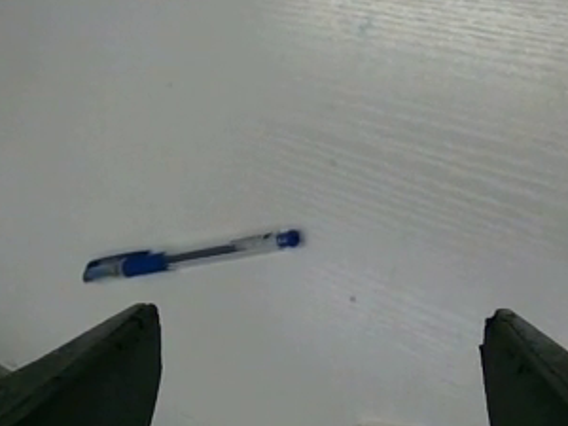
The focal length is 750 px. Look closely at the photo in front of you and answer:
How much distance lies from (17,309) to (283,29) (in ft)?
0.882

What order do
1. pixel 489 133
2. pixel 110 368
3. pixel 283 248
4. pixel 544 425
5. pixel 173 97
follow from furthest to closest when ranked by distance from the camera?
pixel 173 97 > pixel 283 248 > pixel 489 133 > pixel 110 368 > pixel 544 425

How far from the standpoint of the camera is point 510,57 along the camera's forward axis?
27.7 cm

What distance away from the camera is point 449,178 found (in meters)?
0.300

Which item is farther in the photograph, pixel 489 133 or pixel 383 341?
pixel 383 341

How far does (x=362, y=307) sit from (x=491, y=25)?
0.135 metres

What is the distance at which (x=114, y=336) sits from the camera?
0.412ft

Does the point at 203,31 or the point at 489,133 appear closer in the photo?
the point at 489,133

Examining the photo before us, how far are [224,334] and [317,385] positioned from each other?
0.058 metres

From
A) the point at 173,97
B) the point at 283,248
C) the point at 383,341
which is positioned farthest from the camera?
the point at 173,97

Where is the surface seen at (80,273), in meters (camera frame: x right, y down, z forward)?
(-0.118, 0.036, 0.444)

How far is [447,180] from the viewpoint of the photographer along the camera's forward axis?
30.0 centimetres

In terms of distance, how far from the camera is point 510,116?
281 millimetres

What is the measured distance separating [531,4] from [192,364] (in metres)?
0.252

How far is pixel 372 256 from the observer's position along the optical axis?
32.8 cm

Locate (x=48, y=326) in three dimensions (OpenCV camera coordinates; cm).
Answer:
(-14.5, 7.0, 47.1)

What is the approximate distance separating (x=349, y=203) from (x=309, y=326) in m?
0.066

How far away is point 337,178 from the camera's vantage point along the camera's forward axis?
0.331 metres

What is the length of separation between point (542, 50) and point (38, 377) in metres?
0.225

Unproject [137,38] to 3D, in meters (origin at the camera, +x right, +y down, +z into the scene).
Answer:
(-0.073, -0.088, 0.384)

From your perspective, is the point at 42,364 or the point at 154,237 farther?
the point at 154,237

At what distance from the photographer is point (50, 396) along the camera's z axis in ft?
0.323

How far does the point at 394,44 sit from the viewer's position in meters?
0.304
